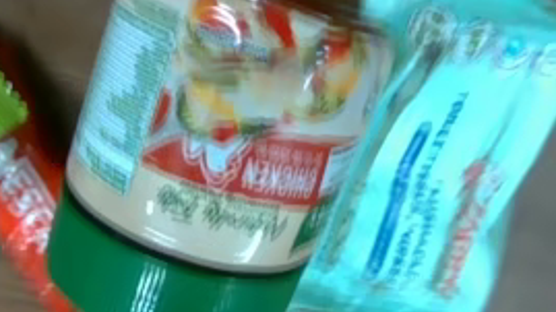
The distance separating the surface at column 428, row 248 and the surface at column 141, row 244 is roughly 0.093 m.
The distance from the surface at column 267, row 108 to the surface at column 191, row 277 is 0.043 m.
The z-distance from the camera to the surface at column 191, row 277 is 0.151 m.
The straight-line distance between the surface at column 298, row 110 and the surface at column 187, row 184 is 0.028 m.
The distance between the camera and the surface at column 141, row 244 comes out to 0.149 m.
